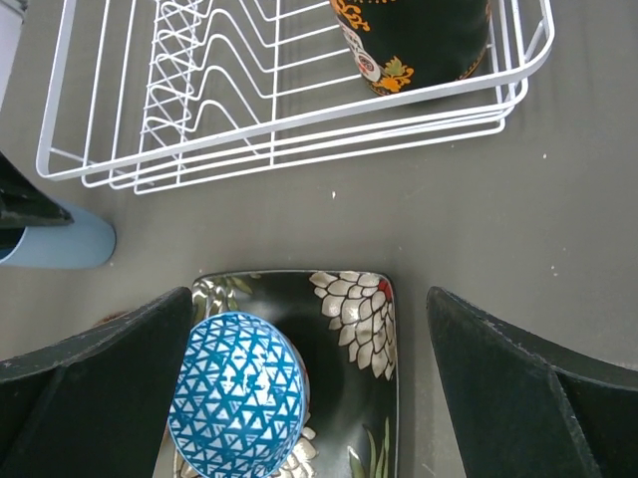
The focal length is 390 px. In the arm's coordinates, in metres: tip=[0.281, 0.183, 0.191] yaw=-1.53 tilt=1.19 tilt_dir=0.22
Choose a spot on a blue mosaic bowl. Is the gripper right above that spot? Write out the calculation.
Blue mosaic bowl: pixel (237, 408)
Spot straight below the gripper: (396, 323)
Offset right in the picture ≈ -0.088 m
Offset up in the picture ≈ -0.054 m
Picture right, in the arm's axes = (cos(yaw), sin(yaw)) = (cos(-1.53), sin(-1.53)) = (0.041, -0.999)
Picture up, in the arm's axes = (-sin(yaw), cos(yaw)) = (0.999, 0.041)
Move = offset right · picture right + offset up · picture up = -0.088 · (0.041, -0.999) + (-0.054) · (0.999, 0.041) = (-0.058, 0.086) m
Goal = tip + move = (0.281, 0.183) + (-0.058, 0.086) = (0.223, 0.269) m
Length of the move = √((-0.058)² + 0.086²) = 0.104 m
Lined up (within 0.02 m)? 0.104 ≥ 0.02, so no
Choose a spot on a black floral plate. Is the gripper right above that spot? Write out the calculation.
Black floral plate: pixel (335, 316)
Spot straight below the gripper: (396, 323)
Offset right in the picture ≈ -0.053 m
Offset up in the picture ≈ 0.009 m
Picture right, in the arm's axes = (cos(yaw), sin(yaw)) = (cos(-1.53), sin(-1.53)) = (0.041, -0.999)
Picture up, in the arm's axes = (-sin(yaw), cos(yaw)) = (0.999, 0.041)
Move = offset right · picture right + offset up · picture up = -0.053 · (0.041, -0.999) + 0.009 · (0.999, 0.041) = (0.007, 0.053) m
Goal = tip + move = (0.281, 0.183) + (0.007, 0.053) = (0.288, 0.236) m
Length of the move = √(0.007² + 0.053²) = 0.053 m
Lined up (within 0.02 m)? 0.053 ≥ 0.02, so no
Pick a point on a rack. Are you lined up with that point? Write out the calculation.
Rack: pixel (255, 89)
Spot straight below the gripper: (396, 323)
Offset right in the picture ≈ -0.135 m
Offset up in the picture ≈ 0.243 m
Picture right, in the arm's axes = (cos(yaw), sin(yaw)) = (cos(-1.53), sin(-1.53)) = (0.041, -0.999)
Picture up, in the arm's axes = (-sin(yaw), cos(yaw)) = (0.999, 0.041)
Move = offset right · picture right + offset up · picture up = -0.135 · (0.041, -0.999) + 0.243 · (0.999, 0.041) = (0.237, 0.145) m
Goal = tip + move = (0.281, 0.183) + (0.237, 0.145) = (0.518, 0.328) m
Length of the move = √(0.237² + 0.145²) = 0.278 m
Lined up (within 0.02 m)? 0.278 ≥ 0.02, so no
